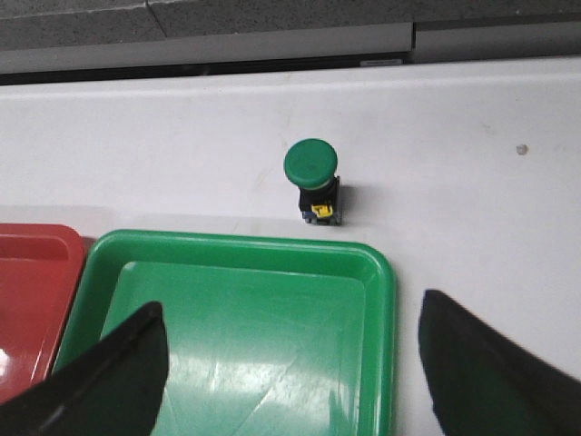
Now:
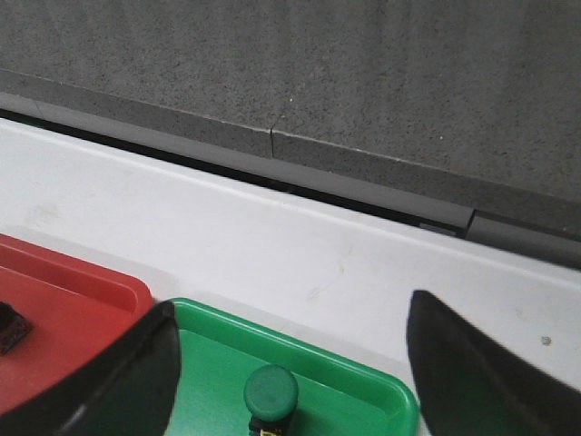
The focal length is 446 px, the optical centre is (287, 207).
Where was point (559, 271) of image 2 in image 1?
[524, 65]
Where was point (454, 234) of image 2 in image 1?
[400, 62]
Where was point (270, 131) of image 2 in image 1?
[145, 4]
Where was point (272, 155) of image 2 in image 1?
[164, 34]
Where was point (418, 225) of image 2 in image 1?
[359, 65]
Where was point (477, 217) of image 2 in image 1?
[418, 32]
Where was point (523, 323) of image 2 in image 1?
[492, 138]
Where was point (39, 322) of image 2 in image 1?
out of view
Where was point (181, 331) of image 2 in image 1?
[129, 264]
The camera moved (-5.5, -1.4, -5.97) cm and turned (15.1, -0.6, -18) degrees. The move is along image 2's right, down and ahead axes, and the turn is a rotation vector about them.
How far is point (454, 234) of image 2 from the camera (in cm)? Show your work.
Match in image 1: (400, 62)
Lens distortion: small
Without the rotation = (400, 62) rotated by (-15.1, 0.6, 18) degrees = (421, 223)
Disparity in x = 421 - 454 = -33 px
Pixels from centre = 421 - 287 = 134 px
Depth = (focal length * move right - pixels from centre * move ahead) / disparity = (446 * (-5.5) - 134 * (-5.97)) / (-33) = (-2453 - (-799.98)) / (-33) = -1653.02 / (-33) = 50.1 cm
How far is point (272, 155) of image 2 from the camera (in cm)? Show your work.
Match in image 1: (164, 34)
Lens distortion: small
Without the rotation = (164, 34) rotated by (-15.1, 0.6, 18) degrees = (215, 132)
Disparity in x = 215 - 272 = -57 px
Pixels from centre = 215 - 287 = -72 px
Depth = (focal length * move right - pixels from centre * move ahead) / disparity = (446 * (-5.5) - (-72) * (-5.97)) / (-57) = (-2453 - 429.84) / (-57) = -2882.84 / (-57) = 50.6 cm
